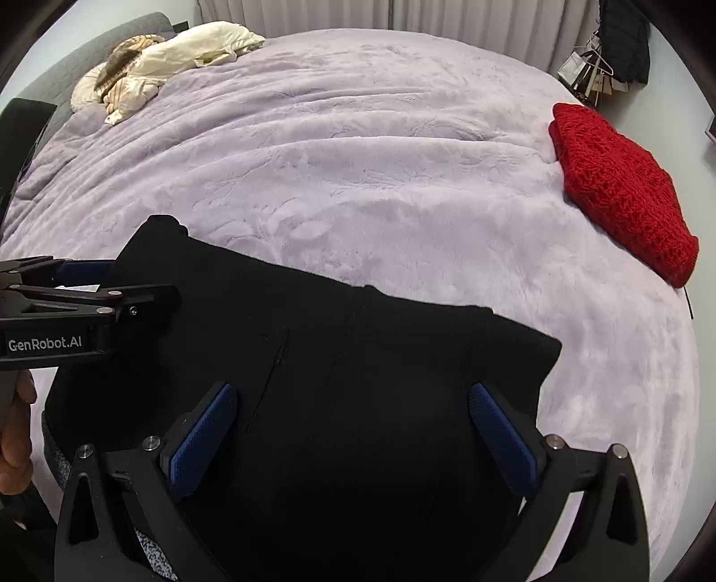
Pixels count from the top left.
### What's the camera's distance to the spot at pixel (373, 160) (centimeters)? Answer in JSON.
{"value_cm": 22.0}

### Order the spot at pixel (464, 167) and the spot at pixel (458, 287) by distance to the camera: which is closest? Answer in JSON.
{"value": "spot at pixel (458, 287)"}

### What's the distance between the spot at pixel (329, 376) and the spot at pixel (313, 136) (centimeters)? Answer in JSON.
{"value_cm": 24.2}

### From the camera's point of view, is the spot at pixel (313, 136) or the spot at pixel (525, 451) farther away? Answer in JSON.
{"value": "spot at pixel (313, 136)"}

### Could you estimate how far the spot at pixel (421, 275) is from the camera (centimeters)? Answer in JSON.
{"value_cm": 17.5}

